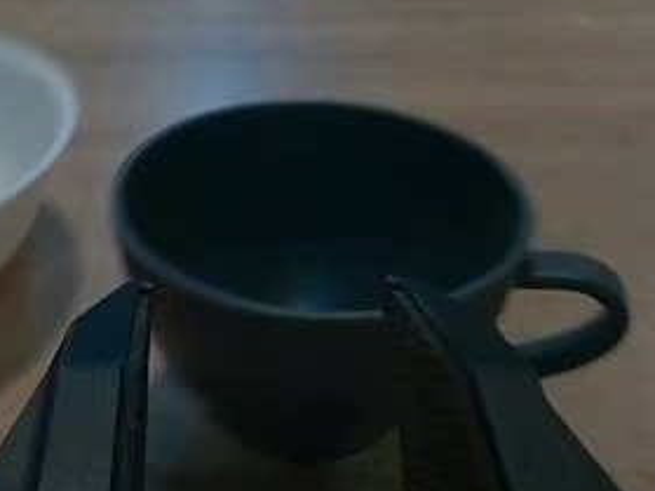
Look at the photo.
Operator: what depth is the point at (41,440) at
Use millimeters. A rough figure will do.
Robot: 75
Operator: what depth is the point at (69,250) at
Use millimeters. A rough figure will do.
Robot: 317
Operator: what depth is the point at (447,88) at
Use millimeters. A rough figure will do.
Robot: 457
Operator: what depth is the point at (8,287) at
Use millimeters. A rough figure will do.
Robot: 300
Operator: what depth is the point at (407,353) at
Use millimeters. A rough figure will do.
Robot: 98
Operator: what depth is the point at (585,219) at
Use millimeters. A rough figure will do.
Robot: 367
